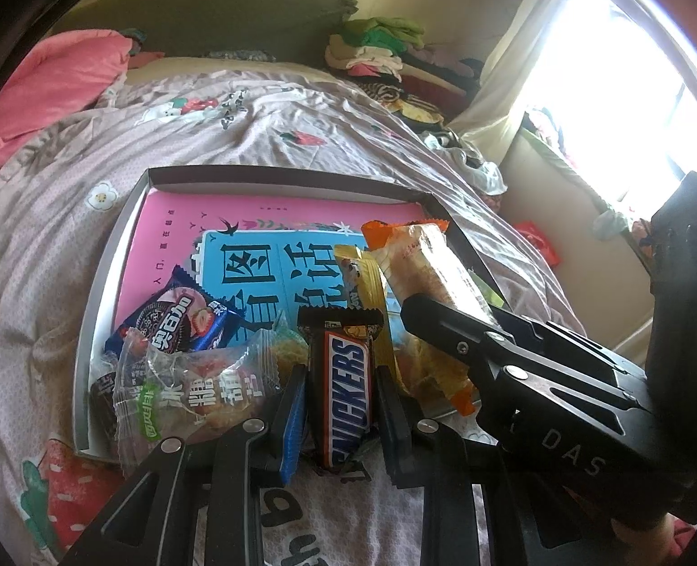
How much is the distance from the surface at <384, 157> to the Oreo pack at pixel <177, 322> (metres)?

Approximately 0.43 m.

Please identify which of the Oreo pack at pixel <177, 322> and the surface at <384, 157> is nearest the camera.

I'd say the Oreo pack at pixel <177, 322>.

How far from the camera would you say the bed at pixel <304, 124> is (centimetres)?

44 cm, roughly.

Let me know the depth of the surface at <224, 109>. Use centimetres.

I'd estimate 38 cm.

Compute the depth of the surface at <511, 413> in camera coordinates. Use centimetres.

6 cm or so.

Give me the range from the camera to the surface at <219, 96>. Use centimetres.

Looks like 42 cm.

